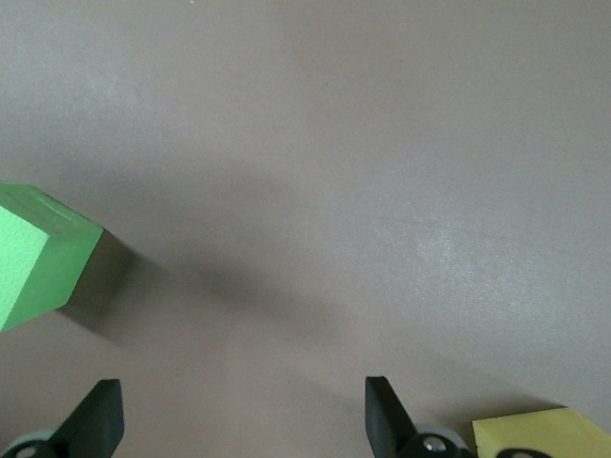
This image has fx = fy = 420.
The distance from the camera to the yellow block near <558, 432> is 23 centimeters.
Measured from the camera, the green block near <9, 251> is 21 centimeters away.
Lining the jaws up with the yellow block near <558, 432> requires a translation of 17 centimeters to the right and 6 centimeters down.
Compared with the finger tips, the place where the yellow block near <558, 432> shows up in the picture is lower.
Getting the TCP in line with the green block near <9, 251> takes 13 centimeters to the left and 4 centimeters up.
